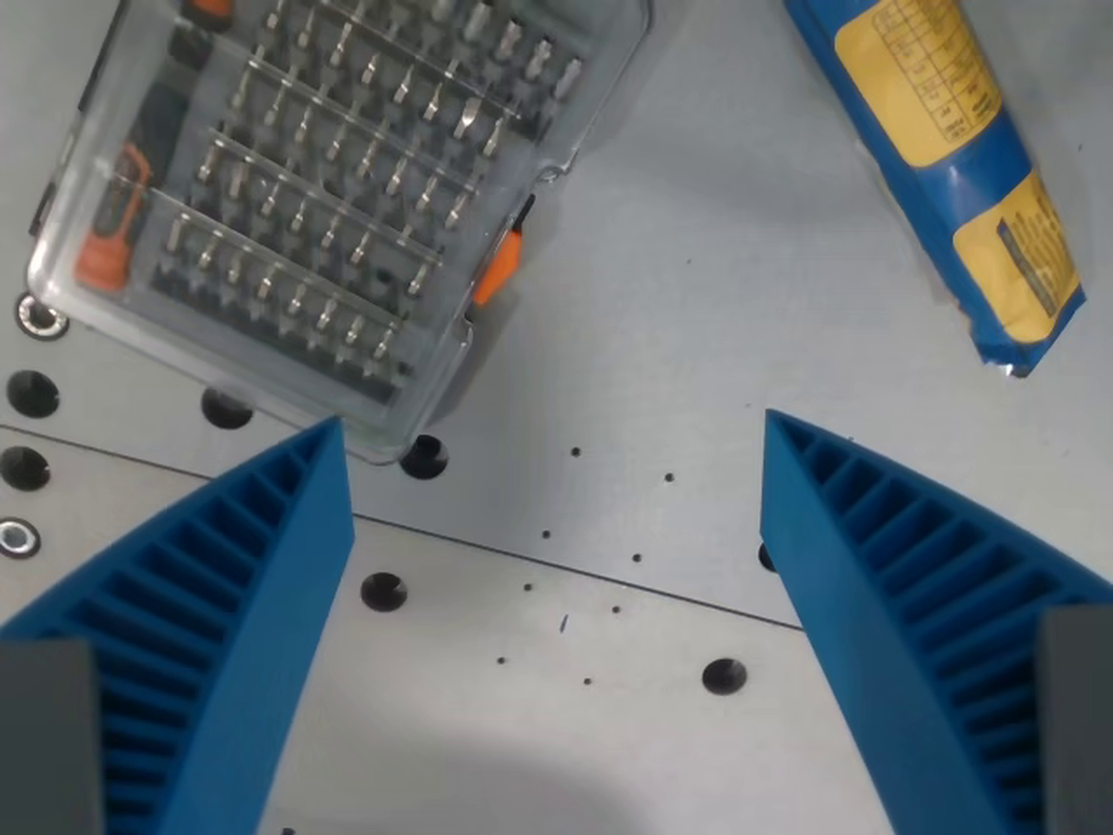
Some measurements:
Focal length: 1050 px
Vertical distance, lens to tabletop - 13.4 inches
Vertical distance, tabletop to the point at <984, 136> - 1.1 inches
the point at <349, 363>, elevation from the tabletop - 0.6 inches
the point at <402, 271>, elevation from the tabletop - 0.7 inches
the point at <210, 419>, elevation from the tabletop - 0.0 inches
